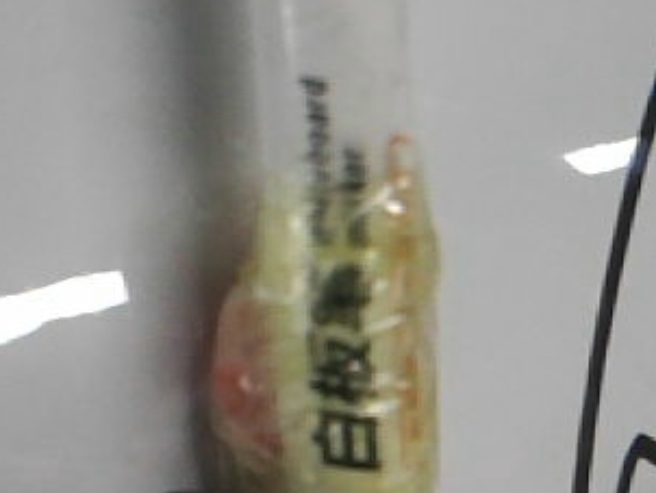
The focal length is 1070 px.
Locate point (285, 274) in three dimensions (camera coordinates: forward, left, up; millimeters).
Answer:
(104, 4, -3)

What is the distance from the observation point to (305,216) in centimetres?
10.3

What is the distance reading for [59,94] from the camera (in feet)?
0.364

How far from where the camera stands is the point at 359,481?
10.3 cm

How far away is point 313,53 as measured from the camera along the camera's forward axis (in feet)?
0.333

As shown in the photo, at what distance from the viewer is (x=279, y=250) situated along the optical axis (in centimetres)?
10.5

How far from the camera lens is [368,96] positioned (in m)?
0.102

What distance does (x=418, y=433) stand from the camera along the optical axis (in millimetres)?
105

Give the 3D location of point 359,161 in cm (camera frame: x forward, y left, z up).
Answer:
(10.2, -0.3, 0.8)

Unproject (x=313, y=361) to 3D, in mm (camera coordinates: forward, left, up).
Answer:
(103, 1, -11)

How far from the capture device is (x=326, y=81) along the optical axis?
10.2 cm

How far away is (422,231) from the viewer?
0.106 metres
